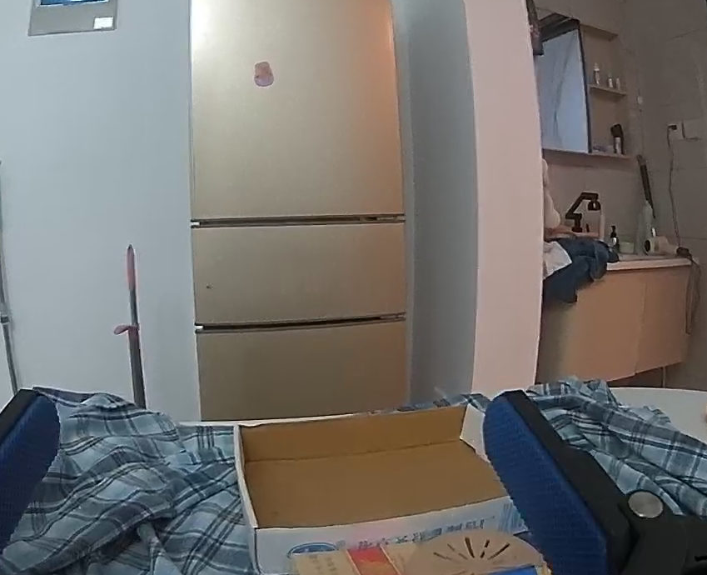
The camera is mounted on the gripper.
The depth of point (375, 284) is 1.27 meters.
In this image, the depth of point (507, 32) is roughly 1.39 meters.
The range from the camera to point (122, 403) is 0.50 meters.
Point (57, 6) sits 1.37 meters from the camera.
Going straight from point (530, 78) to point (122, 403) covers 1.44 meters.
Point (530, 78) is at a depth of 1.42 meters.
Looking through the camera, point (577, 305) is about 1.53 meters away.
